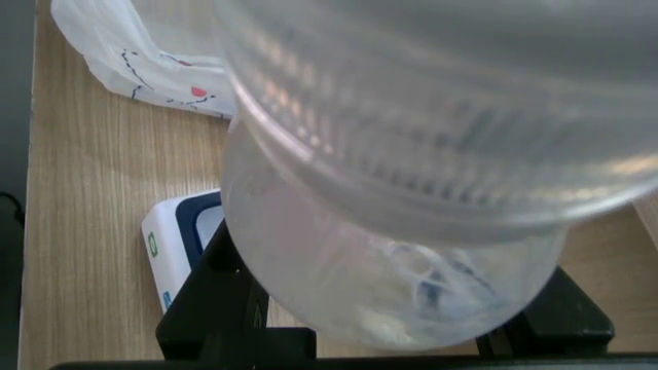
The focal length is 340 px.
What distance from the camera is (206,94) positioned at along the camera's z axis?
30.4 cm

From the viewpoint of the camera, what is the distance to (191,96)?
0.303 meters

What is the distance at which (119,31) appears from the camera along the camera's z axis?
0.258m

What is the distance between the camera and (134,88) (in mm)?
288
